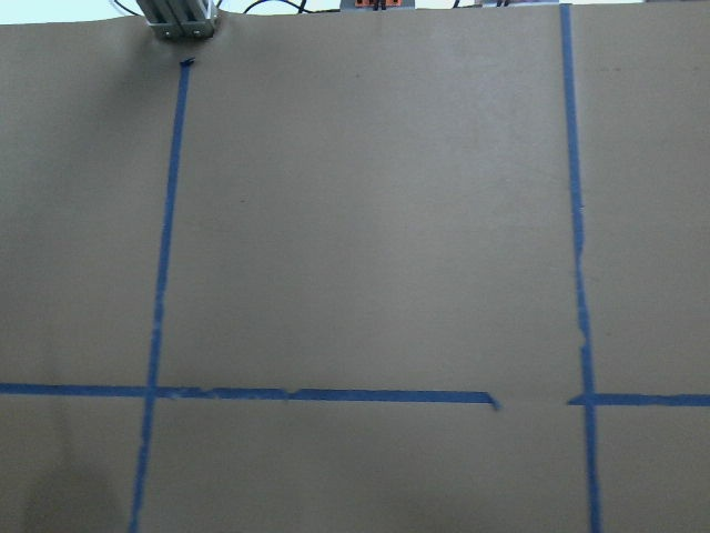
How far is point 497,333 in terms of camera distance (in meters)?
0.466

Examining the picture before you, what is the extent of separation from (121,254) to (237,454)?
22.4 cm

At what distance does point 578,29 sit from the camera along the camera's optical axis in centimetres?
53.0

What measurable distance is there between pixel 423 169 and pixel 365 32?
16.7 cm

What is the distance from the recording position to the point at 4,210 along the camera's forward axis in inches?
20.60

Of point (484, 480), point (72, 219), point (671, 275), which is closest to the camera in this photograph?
point (484, 480)

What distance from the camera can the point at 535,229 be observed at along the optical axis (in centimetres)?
48.6

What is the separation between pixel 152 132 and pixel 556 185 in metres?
0.411

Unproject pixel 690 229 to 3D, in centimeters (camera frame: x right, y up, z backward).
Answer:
(31.1, 3.3, -47.6)

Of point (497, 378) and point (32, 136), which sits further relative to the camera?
point (32, 136)

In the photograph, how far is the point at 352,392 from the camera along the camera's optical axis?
462 mm

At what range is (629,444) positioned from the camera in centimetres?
43.8

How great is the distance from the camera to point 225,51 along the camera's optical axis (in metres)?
0.550

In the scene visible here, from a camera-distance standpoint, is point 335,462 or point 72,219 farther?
point 72,219

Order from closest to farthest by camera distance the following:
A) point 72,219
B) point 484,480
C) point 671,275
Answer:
point 484,480
point 671,275
point 72,219

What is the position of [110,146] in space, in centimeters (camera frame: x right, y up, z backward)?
(-25.6, 12.3, -53.3)

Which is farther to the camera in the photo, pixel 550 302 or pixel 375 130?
pixel 375 130

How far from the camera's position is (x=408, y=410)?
45.6 cm

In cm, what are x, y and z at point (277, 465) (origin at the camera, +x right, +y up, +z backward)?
(-6.9, -17.7, -45.2)

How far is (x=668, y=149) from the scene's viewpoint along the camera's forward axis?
0.495 metres

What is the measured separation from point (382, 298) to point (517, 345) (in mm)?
129

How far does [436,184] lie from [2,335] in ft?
1.460

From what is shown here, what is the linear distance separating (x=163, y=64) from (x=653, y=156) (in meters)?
0.510
